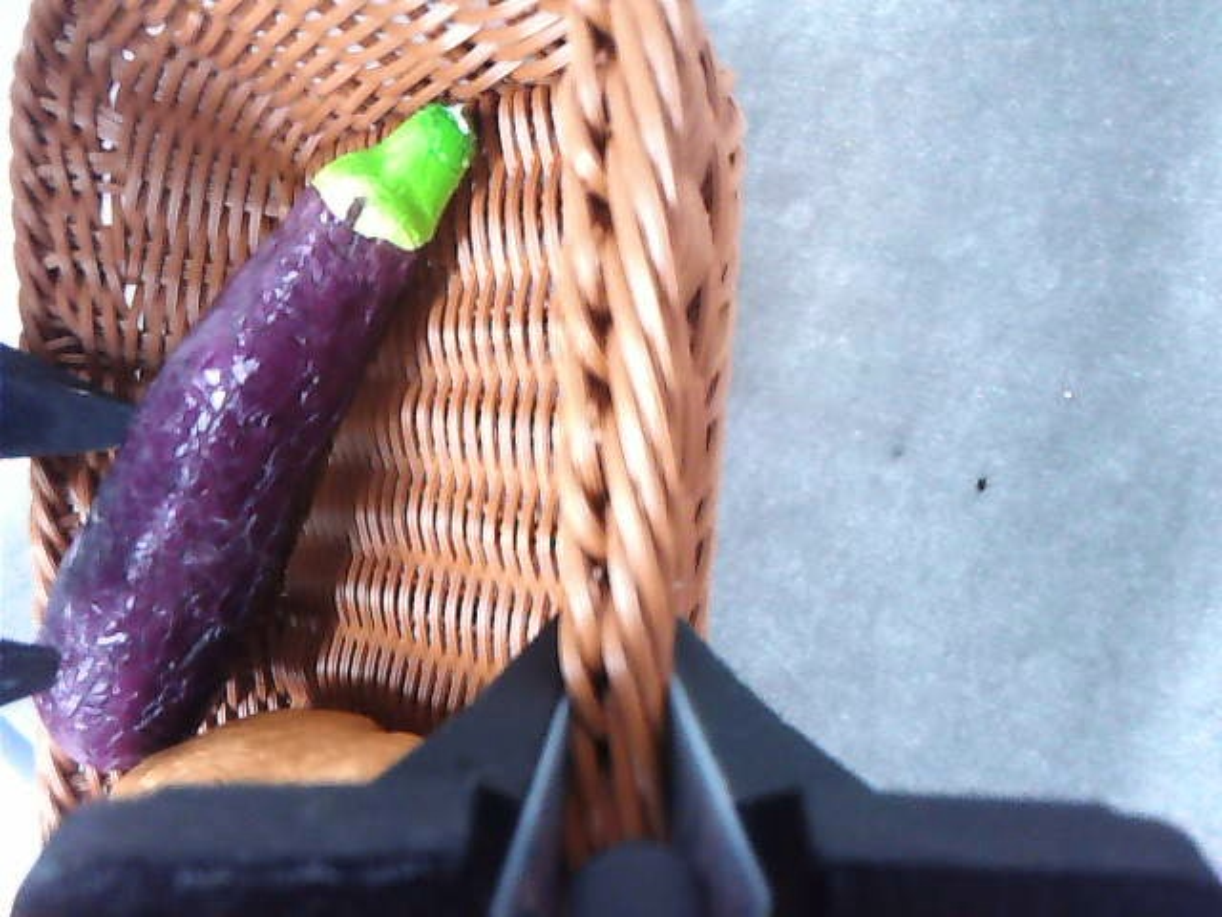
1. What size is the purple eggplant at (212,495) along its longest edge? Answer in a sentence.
That's around 15.2 cm.
